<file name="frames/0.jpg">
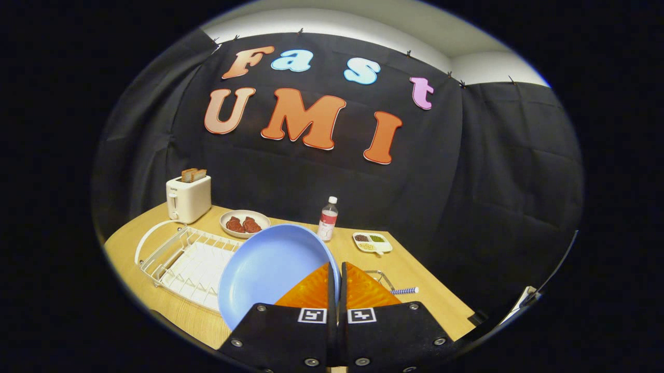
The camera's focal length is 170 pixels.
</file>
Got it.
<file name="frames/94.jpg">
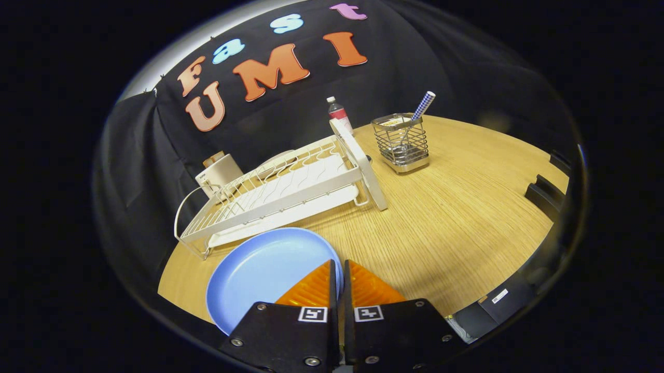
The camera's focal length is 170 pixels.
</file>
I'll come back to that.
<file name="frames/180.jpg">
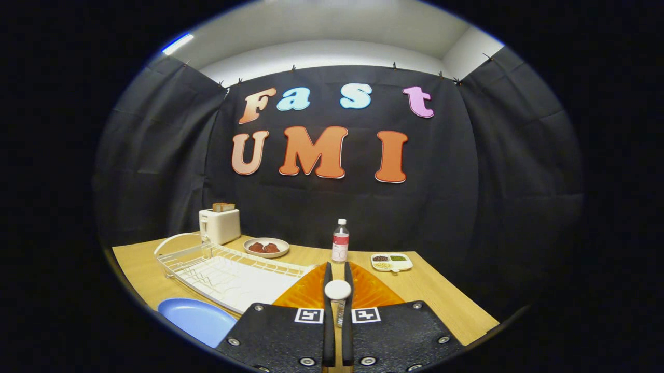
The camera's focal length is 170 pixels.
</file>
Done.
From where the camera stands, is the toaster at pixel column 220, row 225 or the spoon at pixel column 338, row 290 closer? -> spoon
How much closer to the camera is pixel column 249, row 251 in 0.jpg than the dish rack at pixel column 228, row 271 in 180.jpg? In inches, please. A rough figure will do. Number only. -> 6
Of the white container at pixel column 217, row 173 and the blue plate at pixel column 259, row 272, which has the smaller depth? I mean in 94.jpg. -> blue plate
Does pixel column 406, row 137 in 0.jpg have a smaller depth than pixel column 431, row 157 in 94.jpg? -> No
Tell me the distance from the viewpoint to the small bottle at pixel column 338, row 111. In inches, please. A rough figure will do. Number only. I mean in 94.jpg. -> 21
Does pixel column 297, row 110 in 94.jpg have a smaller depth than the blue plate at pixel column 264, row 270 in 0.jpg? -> No
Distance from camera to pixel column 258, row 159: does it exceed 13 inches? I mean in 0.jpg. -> Yes
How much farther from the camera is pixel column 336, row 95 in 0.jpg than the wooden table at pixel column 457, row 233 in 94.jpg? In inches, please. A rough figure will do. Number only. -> 21
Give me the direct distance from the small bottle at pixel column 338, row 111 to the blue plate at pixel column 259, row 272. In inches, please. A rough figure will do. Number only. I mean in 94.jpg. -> 22
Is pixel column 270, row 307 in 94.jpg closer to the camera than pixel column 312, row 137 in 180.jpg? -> Yes
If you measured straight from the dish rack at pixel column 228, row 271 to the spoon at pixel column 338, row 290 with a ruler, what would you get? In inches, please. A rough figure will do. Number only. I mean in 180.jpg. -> 19
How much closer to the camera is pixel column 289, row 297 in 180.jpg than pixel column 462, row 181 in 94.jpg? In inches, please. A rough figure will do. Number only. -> 5
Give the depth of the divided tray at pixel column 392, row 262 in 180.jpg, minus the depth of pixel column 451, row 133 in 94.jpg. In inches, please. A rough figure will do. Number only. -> 6
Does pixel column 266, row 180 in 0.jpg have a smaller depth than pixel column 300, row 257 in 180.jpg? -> No
